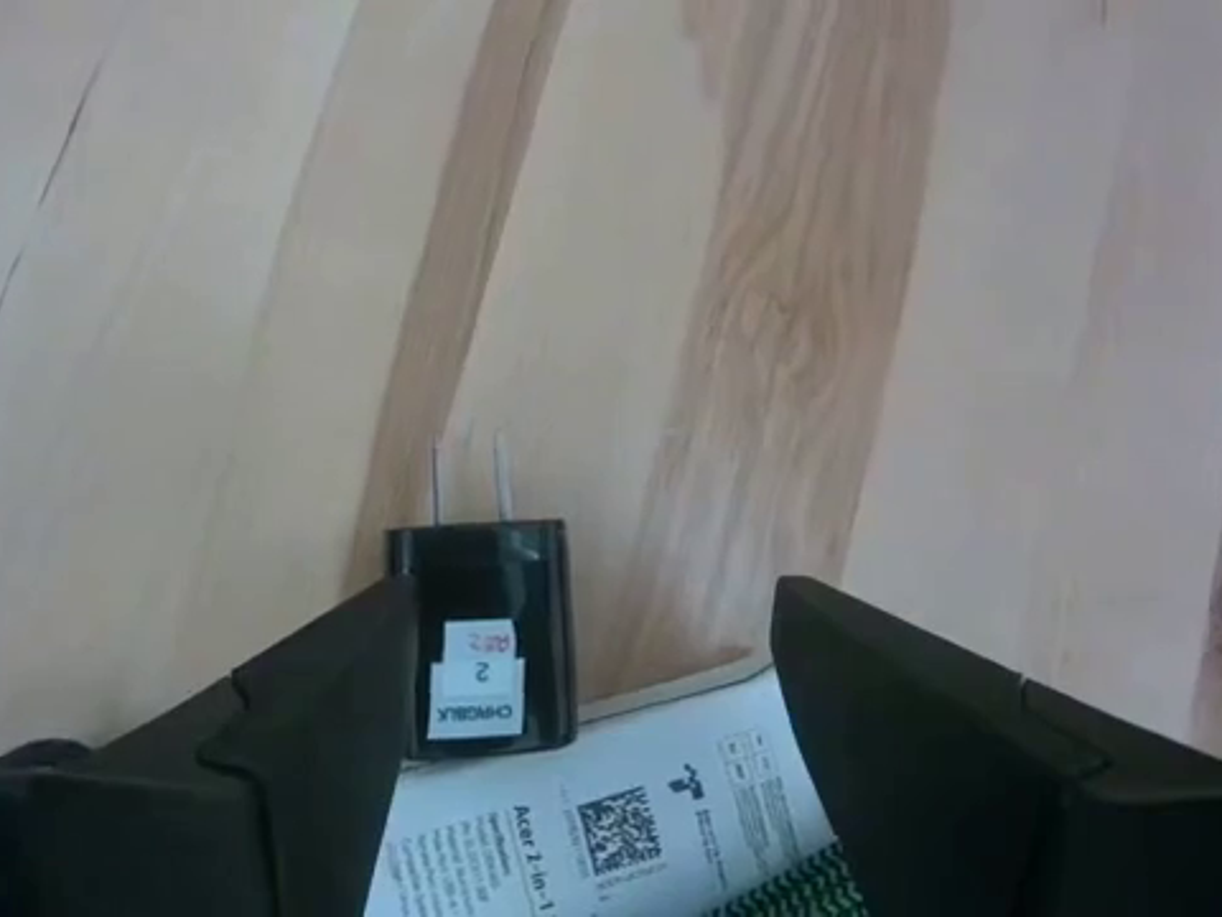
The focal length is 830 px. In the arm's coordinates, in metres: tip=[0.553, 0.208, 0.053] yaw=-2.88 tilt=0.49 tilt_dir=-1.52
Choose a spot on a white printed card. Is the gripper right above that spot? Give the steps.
White printed card: at (645, 816)
Going straight down, the gripper lands at: (564, 595)
Offset right in the image ≈ 0.017 m
Offset up in the image ≈ -0.040 m
Image right, in the arm's axes = (cos(yaw), sin(yaw)) = (cos(-2.88), sin(-2.88)) = (-0.966, -0.259)
Image up, in the arm's axes = (-sin(yaw), cos(yaw)) = (0.259, -0.966)
Move = offset right × image right + offset up × image up = 0.017 × (-0.966, -0.259) + (-0.040) × (0.259, -0.966) = (-0.027, 0.034) m
Target = tip + move = (0.553, 0.208) + (-0.027, 0.034) = (0.526, 0.242) m
Length of the move = √((-0.027)² + 0.034²) = 0.043 m
Lined up (within 0.02 m)? 0.043 ≥ 0.02, so no
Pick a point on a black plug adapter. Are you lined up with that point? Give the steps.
Black plug adapter: at (479, 640)
Going straight down, the gripper lands at: (564, 595)
Offset right in the image ≈ -0.014 m
Offset up in the image ≈ -0.007 m
Image right, in the arm's axes = (cos(yaw), sin(yaw)) = (cos(-2.88), sin(-2.88)) = (-0.966, -0.259)
Image up, in the arm's axes = (-sin(yaw), cos(yaw)) = (0.259, -0.966)
Move = offset right × image right + offset up × image up = -0.014 × (-0.966, -0.259) + (-0.007) × (0.259, -0.966) = (0.012, 0.010) m
Target = tip + move = (0.553, 0.208) + (0.012, 0.010) = (0.565, 0.218) m
Length of the move = √(0.012² + 0.010²) = 0.016 m
Lined up (within 0.02 m)? 0.016 < 0.02, so yes
